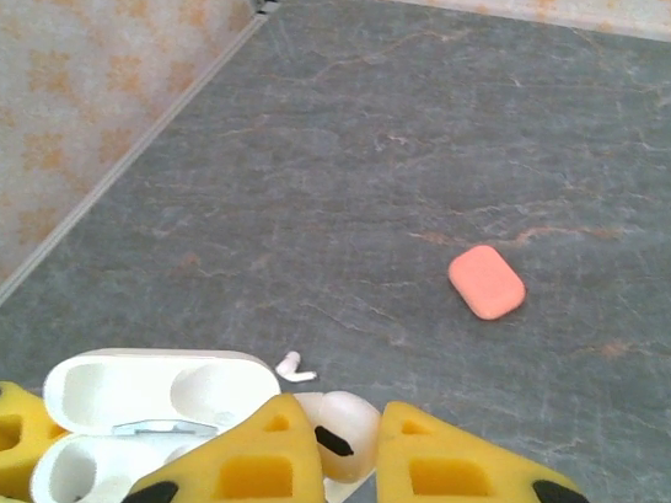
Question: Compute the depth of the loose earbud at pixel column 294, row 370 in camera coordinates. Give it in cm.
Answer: 39.0

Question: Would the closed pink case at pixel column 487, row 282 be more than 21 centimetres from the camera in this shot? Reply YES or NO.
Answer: YES

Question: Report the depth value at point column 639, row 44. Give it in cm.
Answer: 48.3

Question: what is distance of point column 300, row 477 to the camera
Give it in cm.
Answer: 6.6

